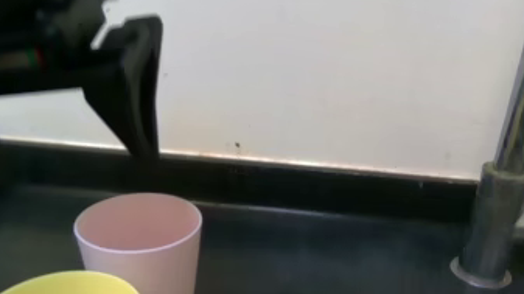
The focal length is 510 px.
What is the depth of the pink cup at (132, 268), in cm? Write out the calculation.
Physical size ≈ 6.5 cm
Opposite edges: (84, 263), (195, 276)
Size in the image = √((195 - 84)² + (276 - 263)²) = 112 px
Depth = focal length · physical size / size in the image = 510 · 6.5 / 112 = 29.6 cm
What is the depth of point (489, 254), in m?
0.394
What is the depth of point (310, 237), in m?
0.458
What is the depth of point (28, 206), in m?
0.492
